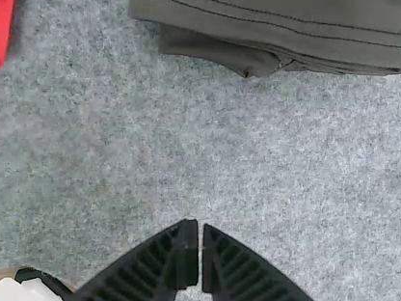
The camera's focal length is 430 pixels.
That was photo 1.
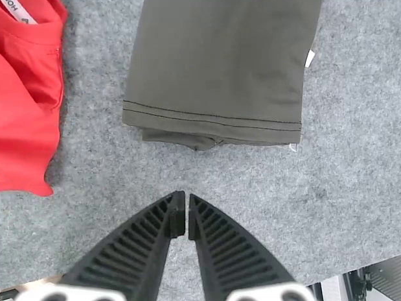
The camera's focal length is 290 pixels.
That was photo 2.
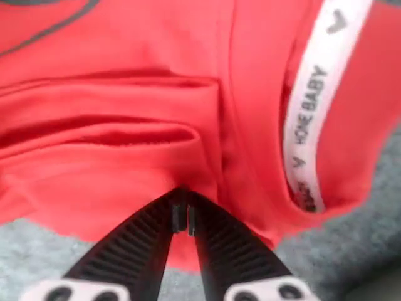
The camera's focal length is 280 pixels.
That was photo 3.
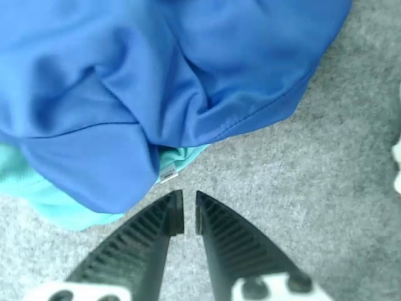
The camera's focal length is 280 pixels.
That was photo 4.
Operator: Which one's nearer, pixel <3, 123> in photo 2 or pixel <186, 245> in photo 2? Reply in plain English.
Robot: Of pixel <3, 123> in photo 2 and pixel <186, 245> in photo 2, the lower depth value goes to pixel <3, 123> in photo 2.
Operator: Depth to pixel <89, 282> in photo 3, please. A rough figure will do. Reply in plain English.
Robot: The scene depth at pixel <89, 282> in photo 3 is 74 millimetres.
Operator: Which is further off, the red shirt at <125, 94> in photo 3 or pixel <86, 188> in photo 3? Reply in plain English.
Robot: Of the red shirt at <125, 94> in photo 3 and pixel <86, 188> in photo 3, the camera is farther from pixel <86, 188> in photo 3.
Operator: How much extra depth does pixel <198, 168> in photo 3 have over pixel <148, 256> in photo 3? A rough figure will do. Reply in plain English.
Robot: How much farther pixel <198, 168> in photo 3 is than pixel <148, 256> in photo 3 from the camera: 30 millimetres.
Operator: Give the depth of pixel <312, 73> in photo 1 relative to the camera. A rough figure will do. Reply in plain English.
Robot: Pixel <312, 73> in photo 1 lies at roughly 260 millimetres from the camera.
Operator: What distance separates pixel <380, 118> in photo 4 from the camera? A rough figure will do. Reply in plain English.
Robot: Pixel <380, 118> in photo 4 appears at a camera distance of 198 millimetres.
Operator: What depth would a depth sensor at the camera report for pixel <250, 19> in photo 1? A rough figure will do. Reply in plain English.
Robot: The camera sees pixel <250, 19> in photo 1 at a depth of 221 millimetres.
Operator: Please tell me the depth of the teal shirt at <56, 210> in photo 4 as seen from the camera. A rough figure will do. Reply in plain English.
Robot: From the lens, the teal shirt at <56, 210> in photo 4 is about 207 millimetres away.
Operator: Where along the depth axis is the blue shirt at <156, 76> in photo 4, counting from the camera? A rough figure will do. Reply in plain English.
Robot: The camera's distance to the blue shirt at <156, 76> in photo 4 comes out to 144 millimetres.
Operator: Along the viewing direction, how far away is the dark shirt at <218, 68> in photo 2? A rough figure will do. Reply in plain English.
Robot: The range from the camera to the dark shirt at <218, 68> in photo 2 is 254 millimetres.
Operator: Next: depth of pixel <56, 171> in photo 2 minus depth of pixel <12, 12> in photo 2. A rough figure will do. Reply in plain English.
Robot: The camera's distance to pixel <56, 171> in photo 2 is greater than its distance to pixel <12, 12> in photo 2 by 46 millimetres.
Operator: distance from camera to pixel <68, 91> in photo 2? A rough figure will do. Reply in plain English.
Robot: The distance between the lens and pixel <68, 91> in photo 2 is 253 millimetres.
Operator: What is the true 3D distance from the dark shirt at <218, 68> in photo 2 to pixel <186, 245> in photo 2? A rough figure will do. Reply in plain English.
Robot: In the real scene, the dark shirt at <218, 68> in photo 2 and pixel <186, 245> in photo 2 are separated by 172 millimetres, point to point.
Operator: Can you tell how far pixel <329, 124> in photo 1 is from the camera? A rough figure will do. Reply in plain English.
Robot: From the look of it, pixel <329, 124> in photo 1 is 267 millimetres from the camera.
